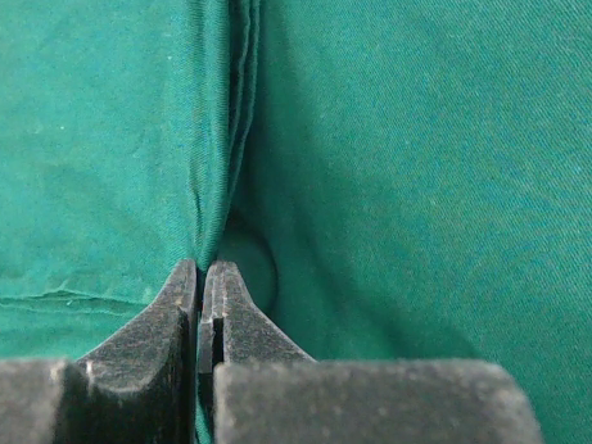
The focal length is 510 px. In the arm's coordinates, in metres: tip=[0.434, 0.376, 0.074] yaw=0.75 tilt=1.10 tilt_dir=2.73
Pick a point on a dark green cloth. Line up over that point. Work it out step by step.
Dark green cloth: pixel (428, 67)
Going straight down, the gripper lands at: (216, 269)
Error right in the image: about 0.064 m
Error up in the image: about 0.050 m
Image right, in the arm's axes = (cos(yaw), sin(yaw)) = (cos(0.75), sin(0.75)) = (0.732, 0.682)
Image up, in the arm's axes = (-sin(yaw), cos(yaw)) = (-0.682, 0.732)
Move = error right * image right + error up * image up = 0.064 * (0.732, 0.682) + 0.050 * (-0.682, 0.732) = (0.013, 0.080) m
New position = tip + move = (0.434, 0.376) + (0.013, 0.080) = (0.447, 0.456) m
Length of the move = sqrt(0.013^2 + 0.080^2) = 0.081 m
Lined up before the move (within 0.02 m)? 0.081 >= 0.02, so no
